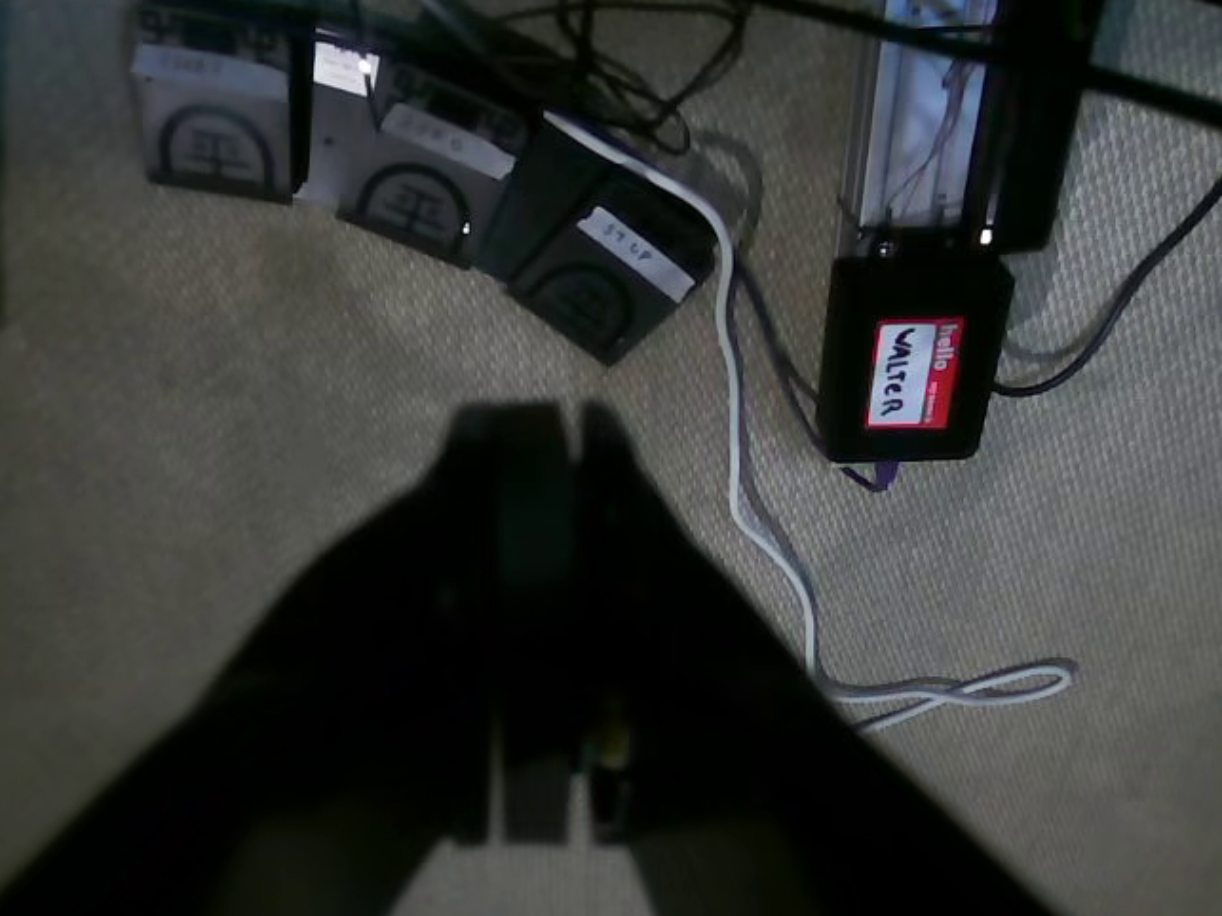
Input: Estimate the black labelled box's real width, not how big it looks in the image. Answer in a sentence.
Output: To fit around the black labelled box, the fingers should spread 108 mm.
